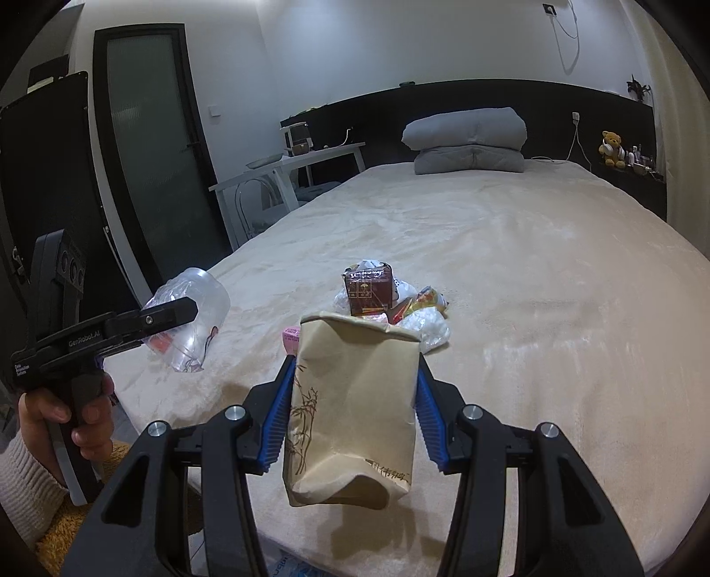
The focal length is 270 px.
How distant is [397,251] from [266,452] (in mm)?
455

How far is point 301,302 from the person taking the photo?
424 mm

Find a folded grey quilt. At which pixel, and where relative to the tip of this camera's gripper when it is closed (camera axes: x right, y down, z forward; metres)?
(466, 140), offset (0.586, -0.829, 1.015)

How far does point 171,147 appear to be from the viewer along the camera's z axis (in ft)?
3.826

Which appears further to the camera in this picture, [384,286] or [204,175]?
[204,175]

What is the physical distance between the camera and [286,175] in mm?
1194

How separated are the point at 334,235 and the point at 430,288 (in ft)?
1.301

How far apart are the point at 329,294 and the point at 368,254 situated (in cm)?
12.6

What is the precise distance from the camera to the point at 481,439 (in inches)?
2.50

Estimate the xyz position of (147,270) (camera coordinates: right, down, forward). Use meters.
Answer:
(-1.106, -0.129, 1.172)

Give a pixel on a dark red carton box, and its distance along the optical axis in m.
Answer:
(368,291), 0.325 m

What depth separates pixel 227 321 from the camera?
402 mm

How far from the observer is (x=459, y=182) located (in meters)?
0.956

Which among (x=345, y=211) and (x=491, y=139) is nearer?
(x=345, y=211)

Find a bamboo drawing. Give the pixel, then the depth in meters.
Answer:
(302,427), 0.093 meters

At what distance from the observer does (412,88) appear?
1.433 meters

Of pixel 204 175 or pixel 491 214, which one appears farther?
pixel 204 175

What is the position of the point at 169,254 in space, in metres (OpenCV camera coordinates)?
(-1.036, -0.232, 1.292)

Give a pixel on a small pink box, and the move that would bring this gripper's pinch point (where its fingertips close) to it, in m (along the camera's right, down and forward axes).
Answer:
(290, 337), offset (-0.071, 0.012, 0.179)

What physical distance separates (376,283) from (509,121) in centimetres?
134.7

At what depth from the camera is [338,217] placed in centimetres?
81.9
